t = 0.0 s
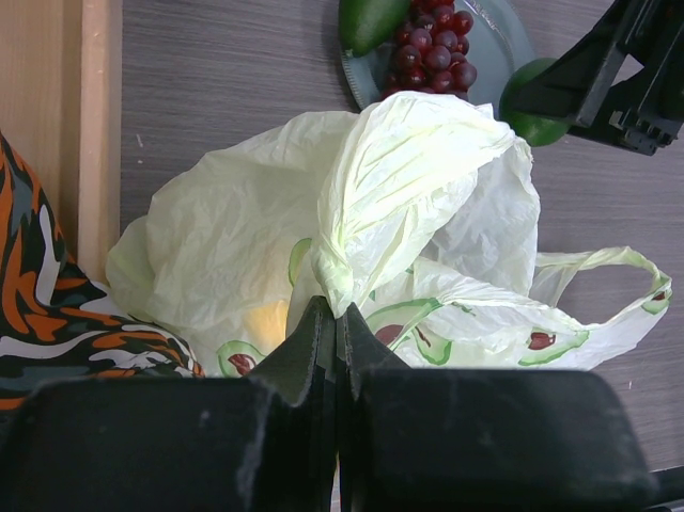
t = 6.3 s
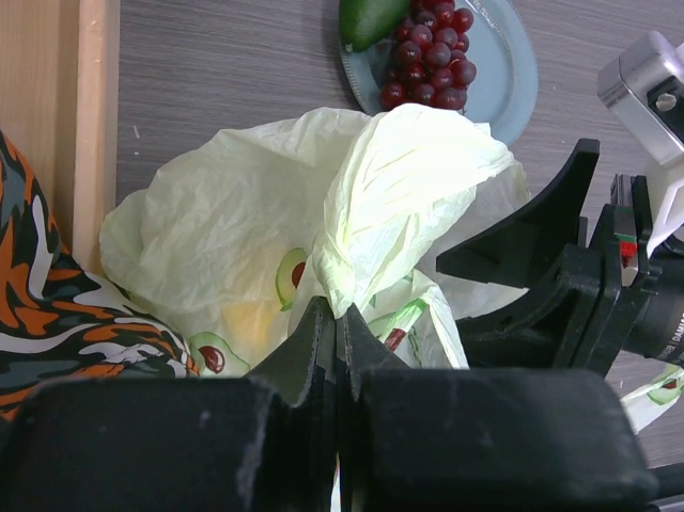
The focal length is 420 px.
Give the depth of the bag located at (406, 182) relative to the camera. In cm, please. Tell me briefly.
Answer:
14.7 cm.
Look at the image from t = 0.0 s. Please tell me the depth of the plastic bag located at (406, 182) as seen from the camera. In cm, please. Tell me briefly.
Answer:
The plastic bag located at (406, 182) sits about 14.7 cm away.
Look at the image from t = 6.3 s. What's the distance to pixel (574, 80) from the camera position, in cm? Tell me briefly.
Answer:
Depth: 48.4 cm.
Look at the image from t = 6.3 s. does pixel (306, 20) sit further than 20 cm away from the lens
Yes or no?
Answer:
yes
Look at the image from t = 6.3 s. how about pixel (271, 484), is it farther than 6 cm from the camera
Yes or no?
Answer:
no
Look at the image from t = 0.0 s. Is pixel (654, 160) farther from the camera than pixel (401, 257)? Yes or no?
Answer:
yes
